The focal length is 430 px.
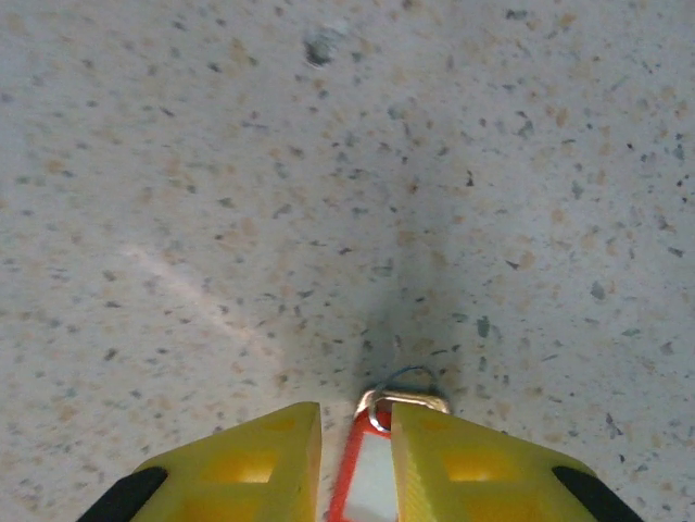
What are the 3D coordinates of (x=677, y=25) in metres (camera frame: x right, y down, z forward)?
(0.064, -0.047, 0.083)

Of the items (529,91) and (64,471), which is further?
(64,471)

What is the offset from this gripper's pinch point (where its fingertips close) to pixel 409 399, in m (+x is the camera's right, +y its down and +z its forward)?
(0.014, -0.001, 0.012)

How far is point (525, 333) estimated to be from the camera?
99 mm

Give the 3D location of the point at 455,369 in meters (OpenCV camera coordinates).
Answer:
(0.026, 0.025, 0.103)

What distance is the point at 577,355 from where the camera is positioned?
0.099 metres

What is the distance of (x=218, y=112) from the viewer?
9.6cm

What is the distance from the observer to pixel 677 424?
100 millimetres

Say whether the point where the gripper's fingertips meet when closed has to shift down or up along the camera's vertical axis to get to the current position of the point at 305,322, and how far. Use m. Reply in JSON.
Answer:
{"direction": "up", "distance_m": 0.021}

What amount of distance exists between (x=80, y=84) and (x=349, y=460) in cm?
11.4

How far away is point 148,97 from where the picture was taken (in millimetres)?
97

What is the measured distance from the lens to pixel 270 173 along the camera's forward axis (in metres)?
0.098

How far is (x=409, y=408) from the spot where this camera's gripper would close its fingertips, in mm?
15

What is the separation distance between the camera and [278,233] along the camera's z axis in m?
0.101

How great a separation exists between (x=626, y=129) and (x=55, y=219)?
134mm

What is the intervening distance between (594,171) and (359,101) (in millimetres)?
52

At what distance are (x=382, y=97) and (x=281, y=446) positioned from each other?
0.236 ft

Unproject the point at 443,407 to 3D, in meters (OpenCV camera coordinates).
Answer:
(0.023, 0.035, 0.105)

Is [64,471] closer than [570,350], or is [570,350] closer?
[570,350]

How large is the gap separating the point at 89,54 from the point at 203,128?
0.102ft

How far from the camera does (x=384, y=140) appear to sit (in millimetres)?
93

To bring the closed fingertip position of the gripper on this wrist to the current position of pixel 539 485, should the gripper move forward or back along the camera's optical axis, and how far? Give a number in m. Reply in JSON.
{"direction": "back", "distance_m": 0.035}

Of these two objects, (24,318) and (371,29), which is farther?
(24,318)

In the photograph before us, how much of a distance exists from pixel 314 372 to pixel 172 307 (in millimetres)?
40

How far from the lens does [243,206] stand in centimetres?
10.0
